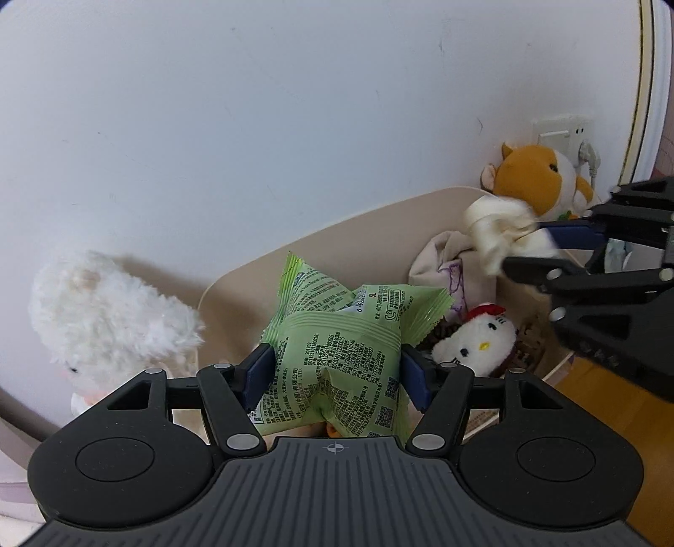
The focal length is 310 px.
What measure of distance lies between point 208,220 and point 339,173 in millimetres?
116

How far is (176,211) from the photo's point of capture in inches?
8.60

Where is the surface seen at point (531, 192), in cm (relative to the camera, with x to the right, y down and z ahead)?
(18.9, -9.2, 26.6)

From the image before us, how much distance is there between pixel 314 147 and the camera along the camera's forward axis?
0.231 meters

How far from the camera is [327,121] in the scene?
0.725 ft

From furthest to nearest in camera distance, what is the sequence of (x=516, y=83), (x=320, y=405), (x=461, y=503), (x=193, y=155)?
1. (x=516, y=83)
2. (x=193, y=155)
3. (x=320, y=405)
4. (x=461, y=503)

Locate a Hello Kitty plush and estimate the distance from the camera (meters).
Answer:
[476, 343], 0.228 meters

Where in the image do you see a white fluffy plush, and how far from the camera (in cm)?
(100, 311), 15.6 cm

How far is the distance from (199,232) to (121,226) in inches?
2.66

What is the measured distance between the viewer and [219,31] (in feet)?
0.475

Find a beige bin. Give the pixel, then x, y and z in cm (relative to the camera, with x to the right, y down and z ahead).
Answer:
(319, 240), at (-2.1, -4.0, 28.5)

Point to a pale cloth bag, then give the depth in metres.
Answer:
(446,269), 0.296 metres

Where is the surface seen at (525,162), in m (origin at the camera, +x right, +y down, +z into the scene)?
(0.190, -0.127, 0.270)

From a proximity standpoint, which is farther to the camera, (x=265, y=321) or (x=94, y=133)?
(x=265, y=321)

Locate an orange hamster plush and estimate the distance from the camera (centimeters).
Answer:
(538, 177), 26.0 centimeters

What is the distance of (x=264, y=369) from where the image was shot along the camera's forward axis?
0.121 meters

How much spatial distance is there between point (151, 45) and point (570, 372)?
46.9 cm

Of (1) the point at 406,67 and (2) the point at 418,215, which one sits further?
(2) the point at 418,215

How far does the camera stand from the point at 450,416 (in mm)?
71

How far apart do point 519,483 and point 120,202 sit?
0.271 metres

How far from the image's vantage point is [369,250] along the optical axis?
1.007 feet

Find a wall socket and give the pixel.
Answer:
(565, 134)

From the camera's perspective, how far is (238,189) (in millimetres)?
229
